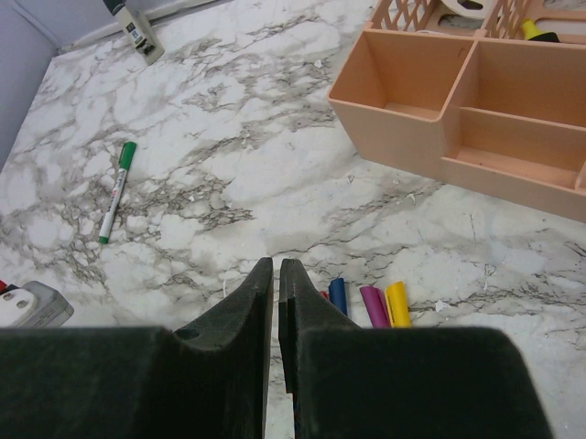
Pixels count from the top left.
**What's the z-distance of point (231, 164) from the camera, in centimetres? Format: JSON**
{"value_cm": 39.9}

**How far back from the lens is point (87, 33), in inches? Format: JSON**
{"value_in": 26.9}

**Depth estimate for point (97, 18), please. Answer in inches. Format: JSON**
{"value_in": 25.4}

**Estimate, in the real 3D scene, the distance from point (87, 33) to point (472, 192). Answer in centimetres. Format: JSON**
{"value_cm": 75.2}

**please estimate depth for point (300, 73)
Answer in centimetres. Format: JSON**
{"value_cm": 40.2}

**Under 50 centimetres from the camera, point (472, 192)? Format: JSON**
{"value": true}

